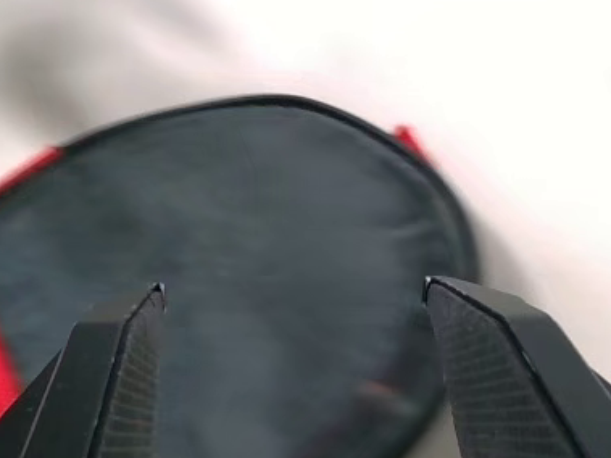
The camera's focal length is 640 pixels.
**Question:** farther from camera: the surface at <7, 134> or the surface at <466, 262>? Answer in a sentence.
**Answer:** The surface at <7, 134> is the farther one.

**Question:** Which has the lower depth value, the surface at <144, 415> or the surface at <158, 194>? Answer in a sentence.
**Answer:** The surface at <144, 415> is closer.

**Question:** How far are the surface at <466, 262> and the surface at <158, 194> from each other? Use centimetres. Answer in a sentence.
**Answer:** It comes to 11.8 centimetres.

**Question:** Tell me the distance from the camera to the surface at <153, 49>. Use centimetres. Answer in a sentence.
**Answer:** The camera is 33.2 centimetres from the surface at <153, 49>.

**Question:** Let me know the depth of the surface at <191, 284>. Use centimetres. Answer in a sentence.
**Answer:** Its depth is about 23.6 centimetres.

